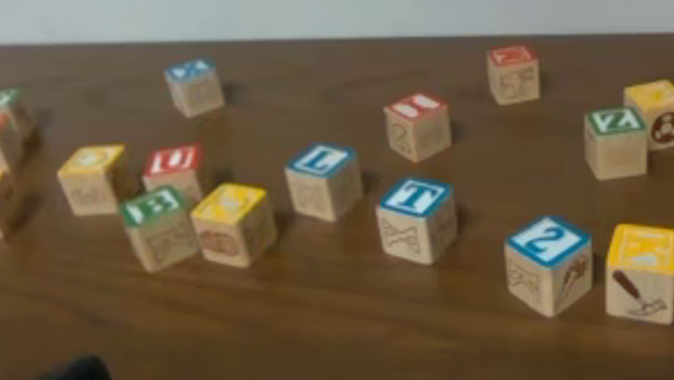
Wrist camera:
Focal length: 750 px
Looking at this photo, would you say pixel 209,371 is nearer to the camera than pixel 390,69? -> yep
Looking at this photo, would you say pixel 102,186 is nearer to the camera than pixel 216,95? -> yep
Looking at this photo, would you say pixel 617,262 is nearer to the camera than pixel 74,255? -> yep
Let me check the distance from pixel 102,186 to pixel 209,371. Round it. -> roughly 16 centimeters
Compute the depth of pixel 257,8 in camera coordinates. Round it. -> roughly 68 centimeters
